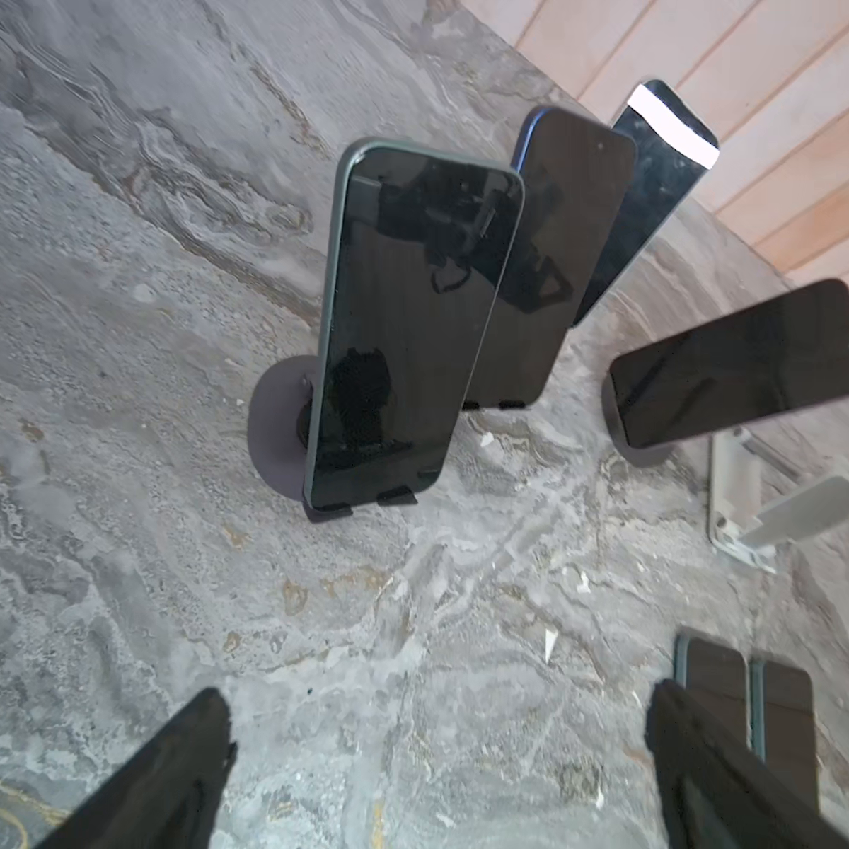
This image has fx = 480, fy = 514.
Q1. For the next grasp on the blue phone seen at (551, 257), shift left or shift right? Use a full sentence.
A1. The lateral correction needed for the blue phone seen at (551, 257) is to the right.

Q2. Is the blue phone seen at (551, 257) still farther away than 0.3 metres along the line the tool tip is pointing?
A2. no

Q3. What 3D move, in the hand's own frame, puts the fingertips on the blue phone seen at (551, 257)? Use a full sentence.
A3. In the gripper's frame, the offset from the fingertips to the blue phone seen at (551, 257) is 0.064 metres to the right, 0.055 metres up and 0.203 metres forward.

